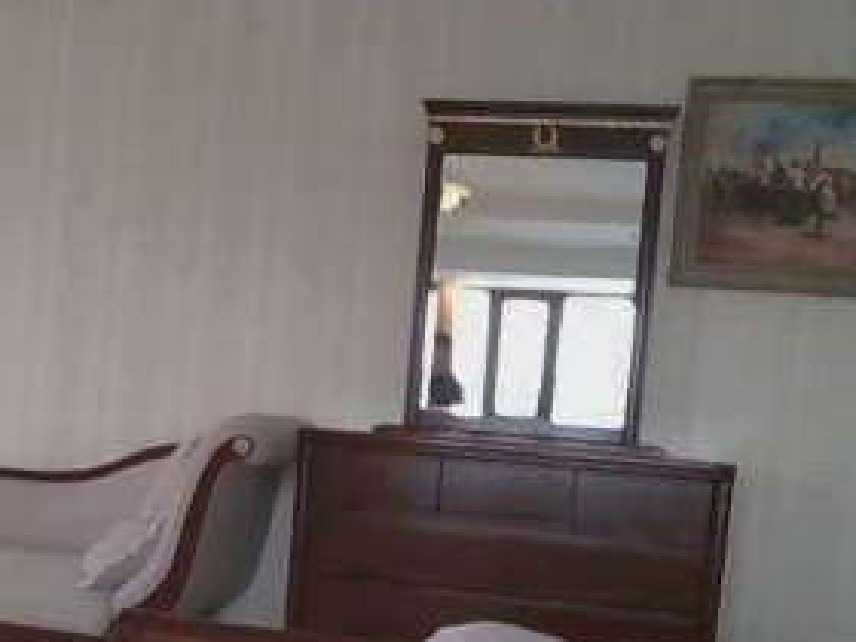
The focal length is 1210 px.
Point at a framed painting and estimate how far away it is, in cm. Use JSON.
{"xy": [820, 188], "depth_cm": 337.5}
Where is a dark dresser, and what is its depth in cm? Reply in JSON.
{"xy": [426, 530], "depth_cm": 322.1}
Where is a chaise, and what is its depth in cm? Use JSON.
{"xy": [175, 524], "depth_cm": 309.6}
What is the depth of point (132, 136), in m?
3.796
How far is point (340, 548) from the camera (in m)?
3.272
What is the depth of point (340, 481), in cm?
326.7
